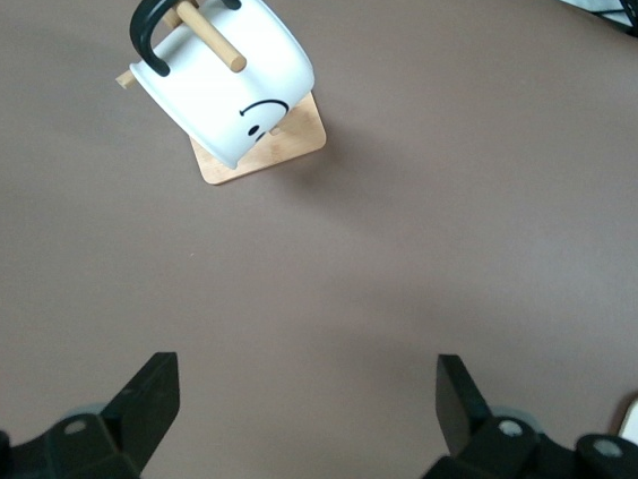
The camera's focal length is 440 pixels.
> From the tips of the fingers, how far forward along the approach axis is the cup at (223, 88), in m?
0.111
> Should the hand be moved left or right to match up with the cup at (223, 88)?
left
